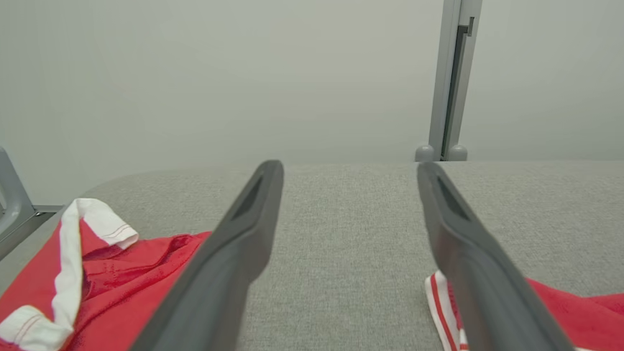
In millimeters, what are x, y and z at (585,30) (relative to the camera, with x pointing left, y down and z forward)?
(-503, -266, 562)

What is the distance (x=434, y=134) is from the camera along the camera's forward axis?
0.72 metres

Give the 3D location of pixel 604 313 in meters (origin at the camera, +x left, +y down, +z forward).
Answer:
(-0.185, 0.089, 0.203)

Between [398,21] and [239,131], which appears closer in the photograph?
[398,21]

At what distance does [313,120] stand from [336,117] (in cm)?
5.0

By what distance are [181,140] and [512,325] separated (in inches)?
31.94

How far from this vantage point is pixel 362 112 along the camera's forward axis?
70.9 cm

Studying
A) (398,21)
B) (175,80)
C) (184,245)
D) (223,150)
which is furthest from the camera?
(223,150)

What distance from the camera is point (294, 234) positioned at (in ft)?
1.07

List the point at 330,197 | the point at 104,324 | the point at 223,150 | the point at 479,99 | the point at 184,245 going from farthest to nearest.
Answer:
the point at 223,150 > the point at 479,99 > the point at 330,197 > the point at 184,245 > the point at 104,324

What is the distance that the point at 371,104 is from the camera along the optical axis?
69.8cm

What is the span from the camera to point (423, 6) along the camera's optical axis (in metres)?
0.59

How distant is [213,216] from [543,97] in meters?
0.65

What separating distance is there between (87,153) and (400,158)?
27.57 inches

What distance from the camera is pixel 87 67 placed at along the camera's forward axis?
0.74 meters

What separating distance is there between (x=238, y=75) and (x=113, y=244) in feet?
1.55

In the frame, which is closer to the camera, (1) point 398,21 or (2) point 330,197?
(2) point 330,197

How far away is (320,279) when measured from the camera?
0.28 metres

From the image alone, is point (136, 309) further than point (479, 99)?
No

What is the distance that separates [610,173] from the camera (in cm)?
37.8

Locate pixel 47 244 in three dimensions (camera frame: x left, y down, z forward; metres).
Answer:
(0.224, 0.059, 0.330)

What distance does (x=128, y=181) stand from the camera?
0.48m

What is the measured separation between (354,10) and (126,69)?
0.46 meters
